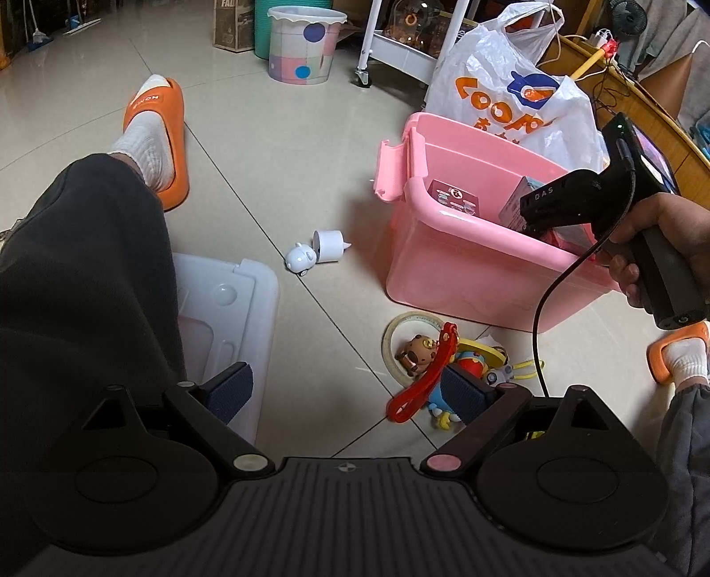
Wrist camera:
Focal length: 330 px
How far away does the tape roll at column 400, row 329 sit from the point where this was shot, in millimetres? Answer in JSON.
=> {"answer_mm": 352}
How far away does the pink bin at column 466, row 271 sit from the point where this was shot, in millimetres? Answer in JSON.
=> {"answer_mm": 295}
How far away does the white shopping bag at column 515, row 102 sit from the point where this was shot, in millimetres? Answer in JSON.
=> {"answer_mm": 400}
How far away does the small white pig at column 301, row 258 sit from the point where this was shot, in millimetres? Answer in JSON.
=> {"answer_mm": 356}
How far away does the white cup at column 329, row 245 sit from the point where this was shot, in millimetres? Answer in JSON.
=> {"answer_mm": 361}
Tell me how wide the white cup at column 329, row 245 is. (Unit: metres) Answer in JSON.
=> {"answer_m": 0.041}
